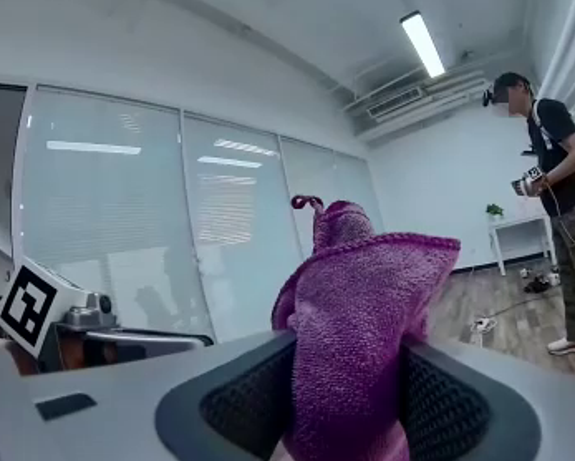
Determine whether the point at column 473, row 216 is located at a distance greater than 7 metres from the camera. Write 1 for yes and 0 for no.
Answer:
0
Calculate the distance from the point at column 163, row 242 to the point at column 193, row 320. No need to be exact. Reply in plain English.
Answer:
It comes to 0.6 metres.
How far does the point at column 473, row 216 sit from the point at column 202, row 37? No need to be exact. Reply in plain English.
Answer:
~4.4 metres
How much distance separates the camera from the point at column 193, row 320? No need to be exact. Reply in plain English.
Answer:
Close to 1.7 metres.
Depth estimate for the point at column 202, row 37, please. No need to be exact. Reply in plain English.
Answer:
It's about 2.2 metres away.
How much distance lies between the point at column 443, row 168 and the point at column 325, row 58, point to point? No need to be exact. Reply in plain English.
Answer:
Estimated: 2.5 metres.
